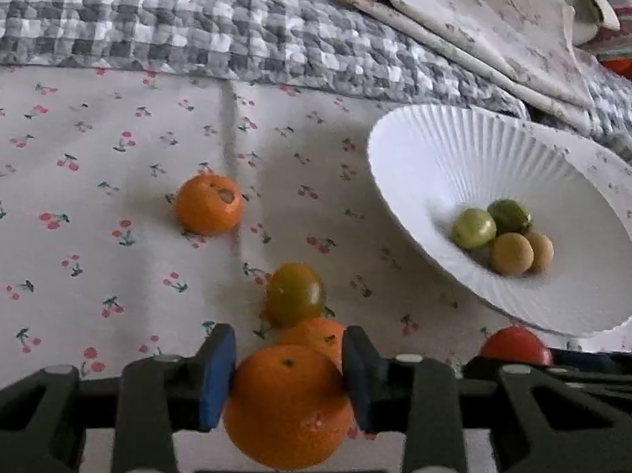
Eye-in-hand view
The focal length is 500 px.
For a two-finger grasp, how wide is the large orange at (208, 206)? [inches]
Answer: I'd put it at 1.5 inches.
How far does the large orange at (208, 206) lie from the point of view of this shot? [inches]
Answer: Roughly 10.2 inches.
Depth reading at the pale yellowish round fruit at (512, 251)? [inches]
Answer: Close to 11.4 inches.
